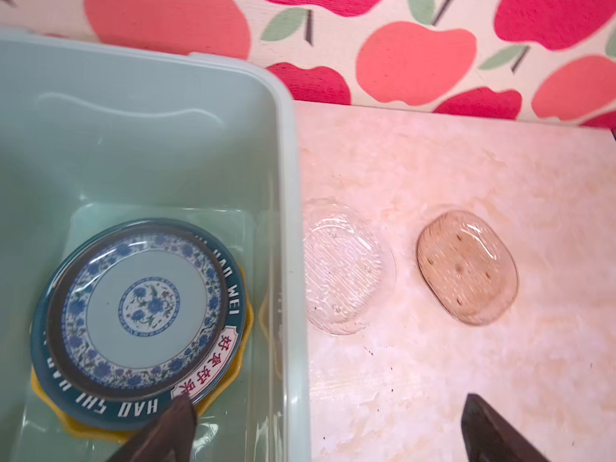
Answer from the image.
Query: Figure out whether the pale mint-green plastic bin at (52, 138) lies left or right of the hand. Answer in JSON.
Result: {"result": "left"}
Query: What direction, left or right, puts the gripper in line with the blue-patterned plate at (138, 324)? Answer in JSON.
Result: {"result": "left"}
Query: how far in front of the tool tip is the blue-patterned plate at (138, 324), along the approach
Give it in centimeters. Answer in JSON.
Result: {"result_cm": 16.9}
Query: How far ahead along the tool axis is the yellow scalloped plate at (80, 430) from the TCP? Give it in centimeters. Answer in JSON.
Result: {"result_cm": 10.7}
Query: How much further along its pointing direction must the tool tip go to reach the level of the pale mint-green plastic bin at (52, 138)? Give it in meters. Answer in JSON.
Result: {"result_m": 0.215}
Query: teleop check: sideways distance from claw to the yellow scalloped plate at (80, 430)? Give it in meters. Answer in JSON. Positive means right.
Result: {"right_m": -0.209}
